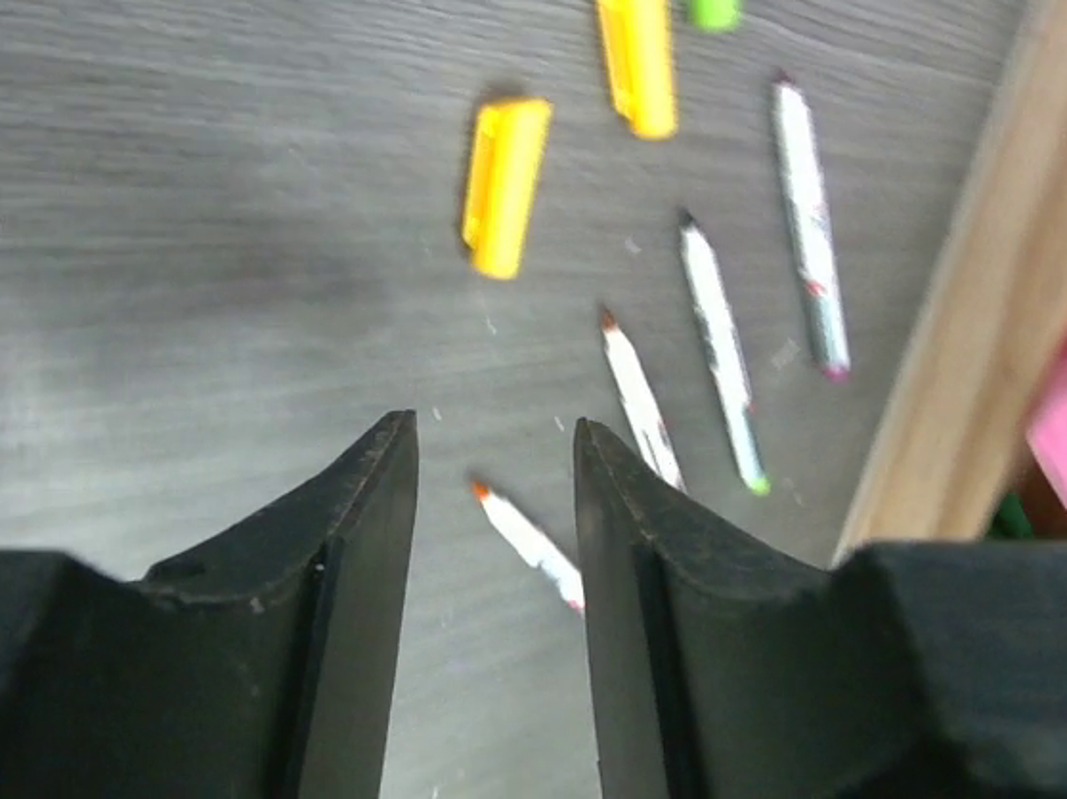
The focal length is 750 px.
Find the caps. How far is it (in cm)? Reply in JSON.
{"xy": [505, 188], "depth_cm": 17.2}
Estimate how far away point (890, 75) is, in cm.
24.8
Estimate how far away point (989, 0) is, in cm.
26.2
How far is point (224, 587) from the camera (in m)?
0.064
